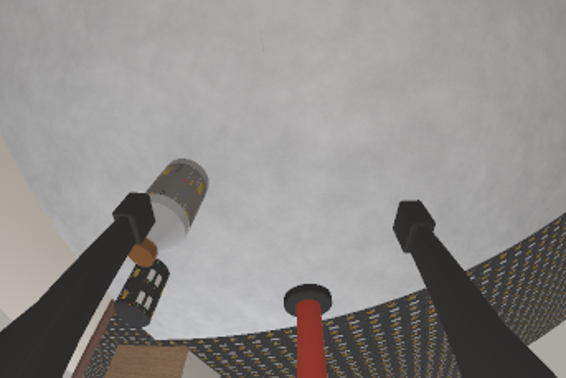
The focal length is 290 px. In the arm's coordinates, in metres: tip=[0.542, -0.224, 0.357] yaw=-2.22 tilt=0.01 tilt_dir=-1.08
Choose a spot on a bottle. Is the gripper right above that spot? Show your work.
Bottle: at (172, 208)
Where the gripper would land: (281, 89)
Error right in the picture ~ -0.113 m
Error up in the picture ~ -0.104 m
Picture right, in the arm's axes = (cos(yaw), sin(yaw)) = (cos(-2.22), sin(-2.22)) = (-0.605, -0.797)
Picture up, in the arm's axes = (-sin(yaw), cos(yaw)) = (0.797, -0.605)
Move = error right * picture right + error up * picture up = -0.113 * (-0.605, -0.797) + (-0.104) * (0.797, -0.605) = (-0.015, 0.153) m
New position = tip + move = (0.542, -0.224) + (-0.015, 0.153) = (0.527, -0.071) m
Distance to move = sqrt((-0.015)**2 + 0.153**2) = 0.154 m
Lined up (within 0.02 m)? 0.154 >= 0.02, so no
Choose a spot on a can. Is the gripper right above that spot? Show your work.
Can: at (141, 294)
Where the gripper would land: (281, 89)
Error right in the picture ~ -0.216 m
Error up in the picture ~ -0.297 m
Picture right, in the arm's axes = (cos(yaw), sin(yaw)) = (cos(-2.22), sin(-2.22)) = (-0.605, -0.797)
Picture up, in the arm's axes = (-sin(yaw), cos(yaw)) = (0.797, -0.605)
Move = error right * picture right + error up * picture up = -0.216 * (-0.605, -0.797) + (-0.297) * (0.797, -0.605) = (-0.106, 0.352) m
New position = tip + move = (0.542, -0.224) + (-0.106, 0.352) = (0.436, 0.128) m
Distance to move = sqrt((-0.106)**2 + 0.352**2) = 0.368 m
Lined up (within 0.02 m)? 0.368 >= 0.02, so no
